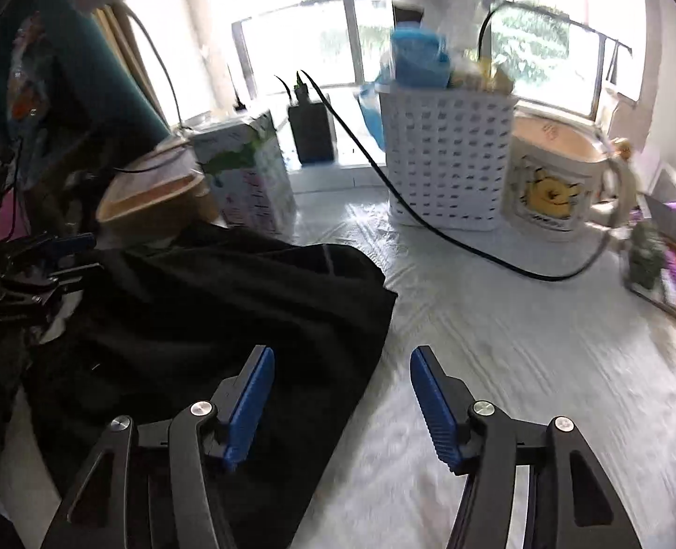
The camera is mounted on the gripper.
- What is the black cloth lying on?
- The white-covered table
- distance camera the spot at (169,402)
Reply in plain English.
- It's roughly 133 mm from the lens.
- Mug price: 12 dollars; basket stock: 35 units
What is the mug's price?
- 12 dollars
- Pick the farther one: the cartoon-printed tub seen at (556,178) or the spot at (320,203). Reply in plain English.
- Probably the spot at (320,203).
- How far does the white-covered table seen at (509,356) lie from the point of view of this shot? Reply in plain English.
- I'd say 145 mm.
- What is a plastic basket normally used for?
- It is used to hold and organize small items.
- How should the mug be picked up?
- By its handle, keeping it upright
